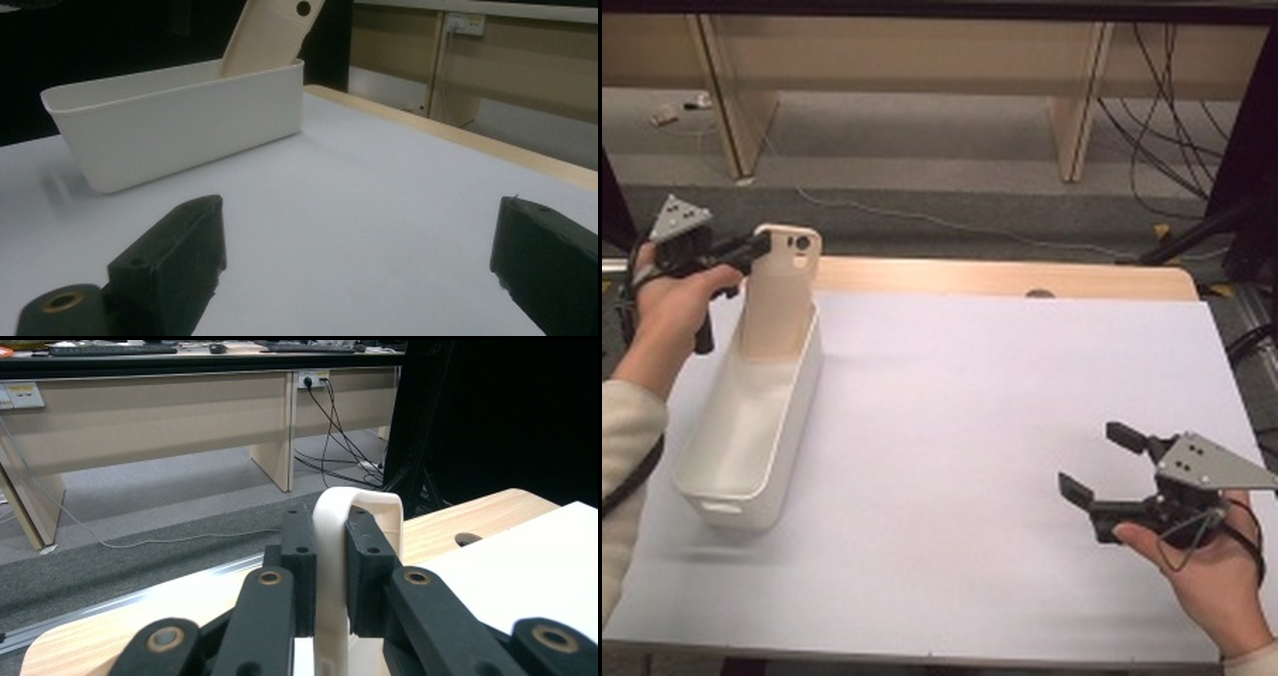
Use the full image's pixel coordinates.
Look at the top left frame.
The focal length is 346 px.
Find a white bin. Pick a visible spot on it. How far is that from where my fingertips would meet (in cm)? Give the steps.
Where the fingertips would meet: pixel (353, 210), depth ≈ 11.2 cm
White bin: pixel (181, 132), depth ≈ 36.6 cm
Ahead = object depth - fingertip depth = 36.6 - 11.2 = 25.4 cm
Right of the fingertips ≈ -16.3 cm
Down from the fingertips ≈ -6.8 cm
Straight-line distance = √(ahead² + right² + down²) = √(25.4² + (-16.3)² + (-6.8)²) = 30.9 cm
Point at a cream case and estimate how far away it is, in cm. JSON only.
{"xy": [269, 37], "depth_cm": 42.9}
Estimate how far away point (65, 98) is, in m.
0.362
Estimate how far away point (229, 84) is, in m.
0.378
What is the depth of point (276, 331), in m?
0.222
